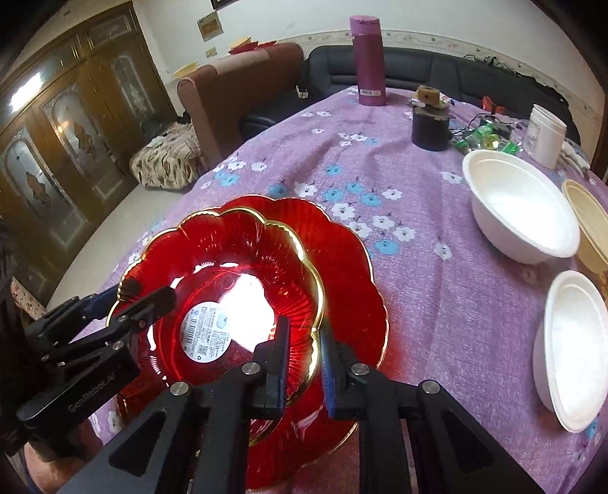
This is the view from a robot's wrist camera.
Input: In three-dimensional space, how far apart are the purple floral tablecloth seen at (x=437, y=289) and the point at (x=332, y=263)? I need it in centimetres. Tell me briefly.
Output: Roughly 9.6 centimetres in a straight line.
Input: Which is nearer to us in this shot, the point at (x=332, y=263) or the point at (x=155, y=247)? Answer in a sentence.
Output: The point at (x=332, y=263) is in front.
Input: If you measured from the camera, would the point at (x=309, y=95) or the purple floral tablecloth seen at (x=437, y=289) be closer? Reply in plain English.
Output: The purple floral tablecloth seen at (x=437, y=289), by the look of it.
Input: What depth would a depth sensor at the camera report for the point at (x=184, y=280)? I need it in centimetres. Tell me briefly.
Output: Depth: 18.4 centimetres.
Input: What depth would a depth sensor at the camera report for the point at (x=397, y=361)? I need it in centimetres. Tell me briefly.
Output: About 14.1 centimetres.
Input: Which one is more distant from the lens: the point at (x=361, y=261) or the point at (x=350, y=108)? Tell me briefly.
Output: Farther: the point at (x=350, y=108)
